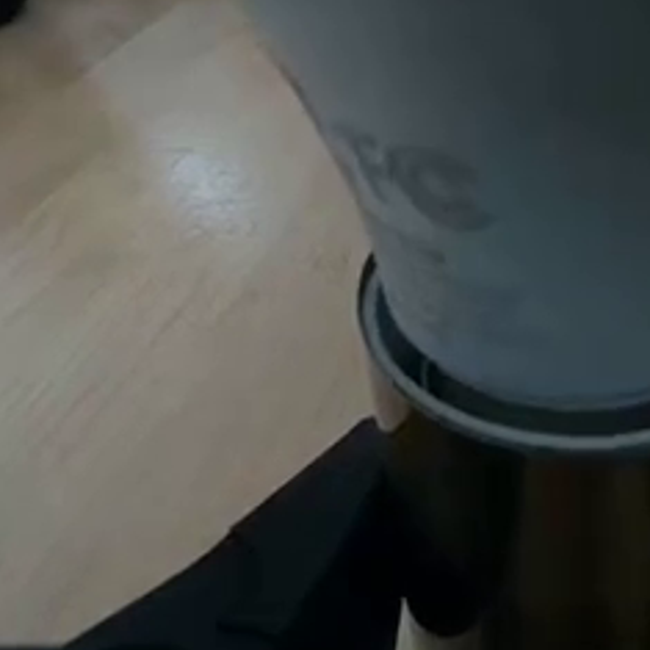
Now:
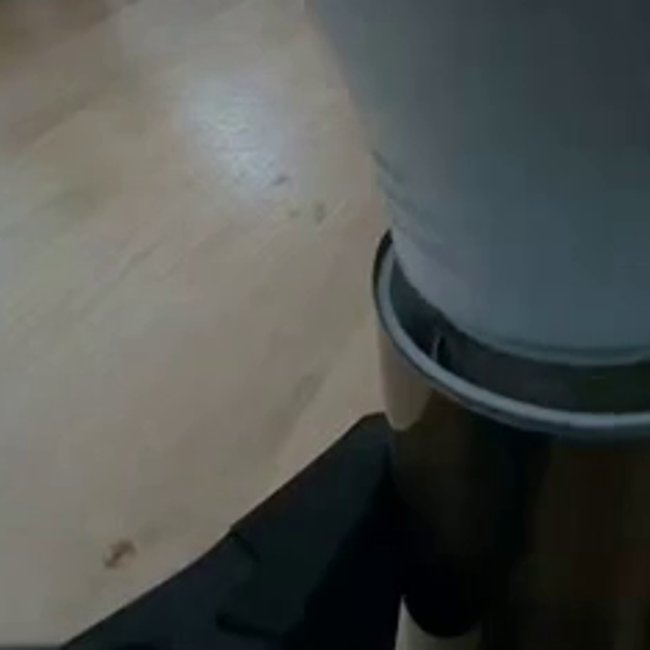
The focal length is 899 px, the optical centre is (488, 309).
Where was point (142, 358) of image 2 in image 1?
[183, 434]
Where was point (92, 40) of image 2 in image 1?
[72, 98]
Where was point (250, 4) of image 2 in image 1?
[228, 44]
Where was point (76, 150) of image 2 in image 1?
[75, 217]
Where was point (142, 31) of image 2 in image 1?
[122, 84]
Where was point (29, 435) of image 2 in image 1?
[78, 532]
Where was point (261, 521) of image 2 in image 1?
on the gripper
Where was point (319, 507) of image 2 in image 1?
on the gripper
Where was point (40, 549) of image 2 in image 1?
out of view
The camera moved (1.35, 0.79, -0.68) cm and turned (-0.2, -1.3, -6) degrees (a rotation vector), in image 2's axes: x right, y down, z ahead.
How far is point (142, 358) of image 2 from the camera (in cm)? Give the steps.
Same point in image 1: (183, 434)
Lens distortion: small
With the camera's turn undone = (183, 434) rotated by (0.2, 1.3, 6) degrees = (195, 399)
Shift in x = 195 - 142 = 53 px
Pixels from centre = 195 - 488 = -293 px
Depth = (focal length · move right - pixels from centre · move ahead) / shift = (899 · 1.35 - (-293) · (-0.68)) / 53 = (1213.65 - 199.24) / 53 = 1014.41 / 53 = 19.1 cm
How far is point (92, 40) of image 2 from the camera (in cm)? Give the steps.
Same point in image 1: (72, 98)
Lens distortion: small
With the camera's turn undone = (72, 98) rotated by (0.2, 1.3, 6) degrees = (120, 56)
Shift in x = 120 - 92 = 28 px
Pixels from centre = 120 - 488 = -368 px
Depth = (focal length · move right - pixels from centre · move ahead) / shift = (899 · 1.35 - (-368) · (-0.68)) / 28 = (1213.65 - 250.24) / 28 = 963.41 / 28 = 34.4 cm
